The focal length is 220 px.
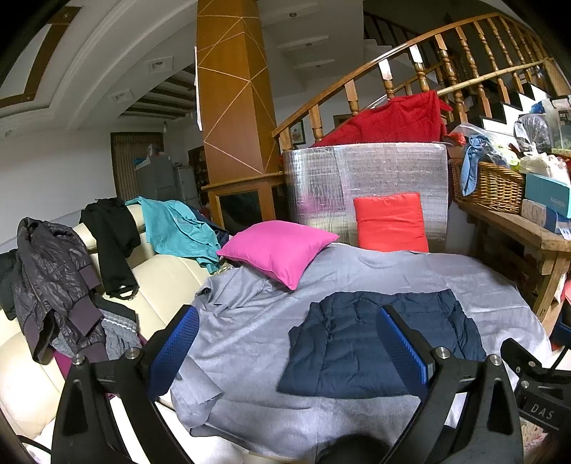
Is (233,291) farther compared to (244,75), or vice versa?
(244,75)

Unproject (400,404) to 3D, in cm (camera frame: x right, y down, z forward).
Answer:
(22.1, 30.7, 29.1)

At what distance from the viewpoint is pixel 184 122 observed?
384.9cm

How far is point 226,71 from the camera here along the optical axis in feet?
3.049

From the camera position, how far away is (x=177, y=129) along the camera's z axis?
3889 mm

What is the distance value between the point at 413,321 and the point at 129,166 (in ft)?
14.419

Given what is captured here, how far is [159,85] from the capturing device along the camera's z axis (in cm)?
232.6

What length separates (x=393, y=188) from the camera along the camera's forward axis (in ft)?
3.579

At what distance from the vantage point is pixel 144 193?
332.1cm

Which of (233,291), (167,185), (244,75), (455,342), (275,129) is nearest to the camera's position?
(455,342)

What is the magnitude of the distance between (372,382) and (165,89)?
13.794 feet

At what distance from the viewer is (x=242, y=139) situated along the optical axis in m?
1.052

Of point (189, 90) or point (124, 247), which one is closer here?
point (124, 247)

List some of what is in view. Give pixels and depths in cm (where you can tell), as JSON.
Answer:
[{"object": "dark navy quilted jacket", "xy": [374, 340]}, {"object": "cream sofa", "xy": [167, 274], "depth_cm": 69.6}, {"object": "grey sheet", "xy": [256, 321], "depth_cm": 62.9}]

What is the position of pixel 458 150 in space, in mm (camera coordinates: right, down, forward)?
(776, -423, 680)

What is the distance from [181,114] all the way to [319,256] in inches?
181.76

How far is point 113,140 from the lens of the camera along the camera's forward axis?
2613mm

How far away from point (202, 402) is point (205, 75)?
1.523 m
